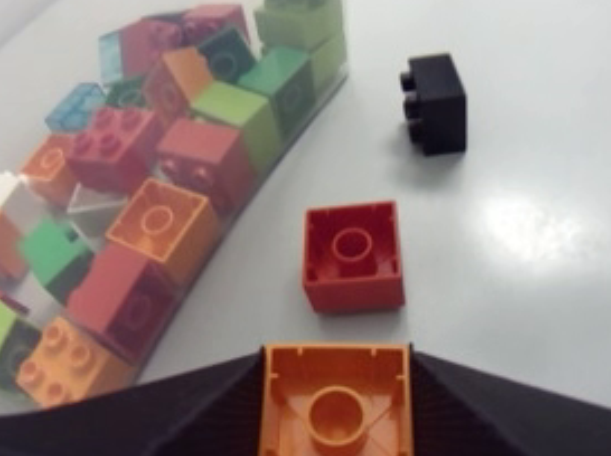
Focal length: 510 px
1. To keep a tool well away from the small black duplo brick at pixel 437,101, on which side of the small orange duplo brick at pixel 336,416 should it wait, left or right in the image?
left
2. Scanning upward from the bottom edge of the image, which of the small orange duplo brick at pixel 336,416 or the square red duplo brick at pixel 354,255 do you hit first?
the small orange duplo brick
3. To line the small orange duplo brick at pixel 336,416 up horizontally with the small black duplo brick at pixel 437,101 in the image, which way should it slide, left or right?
right
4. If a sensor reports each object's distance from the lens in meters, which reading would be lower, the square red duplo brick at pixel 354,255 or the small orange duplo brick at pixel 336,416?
the small orange duplo brick
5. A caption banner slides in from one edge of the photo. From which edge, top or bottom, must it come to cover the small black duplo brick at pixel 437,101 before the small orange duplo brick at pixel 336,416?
top
